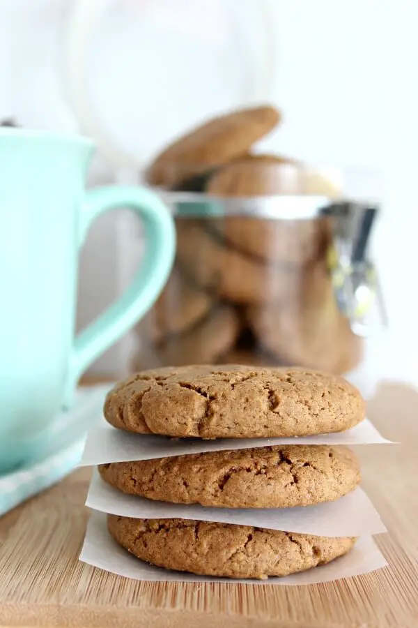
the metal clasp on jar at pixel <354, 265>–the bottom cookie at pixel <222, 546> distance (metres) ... 0.197
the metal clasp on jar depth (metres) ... 0.458
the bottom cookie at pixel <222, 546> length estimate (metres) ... 0.067
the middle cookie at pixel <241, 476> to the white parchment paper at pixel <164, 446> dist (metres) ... 0.032
